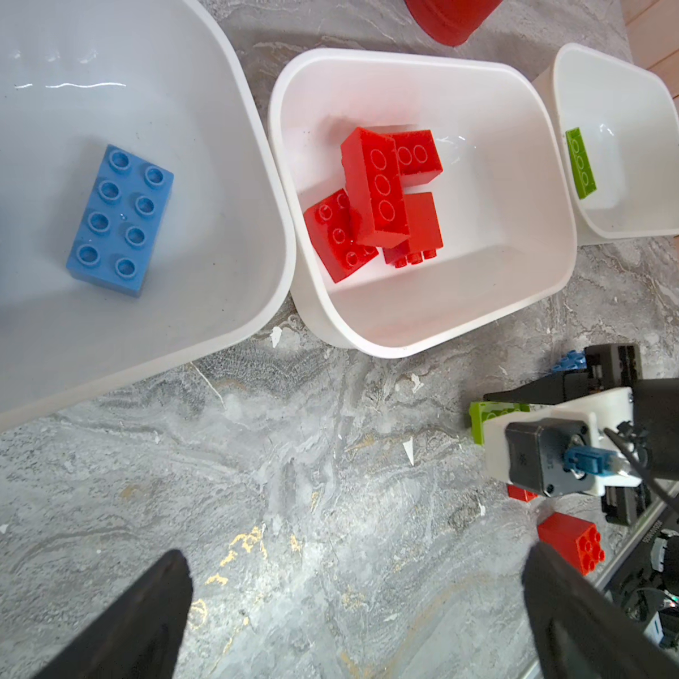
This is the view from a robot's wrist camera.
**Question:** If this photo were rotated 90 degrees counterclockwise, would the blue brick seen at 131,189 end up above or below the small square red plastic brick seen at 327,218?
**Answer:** below

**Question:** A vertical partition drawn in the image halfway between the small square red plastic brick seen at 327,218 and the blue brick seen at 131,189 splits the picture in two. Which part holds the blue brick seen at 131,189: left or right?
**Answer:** left

